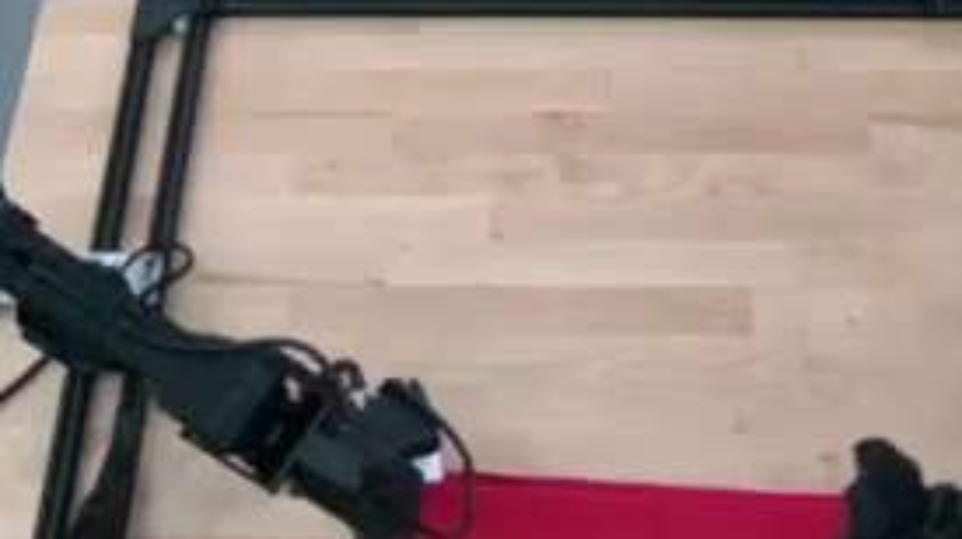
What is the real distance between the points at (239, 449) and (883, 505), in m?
0.429
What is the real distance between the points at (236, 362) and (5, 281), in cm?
14.6
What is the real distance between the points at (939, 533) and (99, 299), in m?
0.574
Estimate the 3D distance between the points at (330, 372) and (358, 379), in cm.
2.5
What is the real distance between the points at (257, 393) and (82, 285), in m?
0.128
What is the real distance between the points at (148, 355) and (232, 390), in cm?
5.7
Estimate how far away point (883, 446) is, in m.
0.860
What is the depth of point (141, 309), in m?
0.700
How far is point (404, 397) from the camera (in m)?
0.861
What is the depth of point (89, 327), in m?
0.683
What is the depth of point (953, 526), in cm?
76.6
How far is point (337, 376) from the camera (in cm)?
91.1
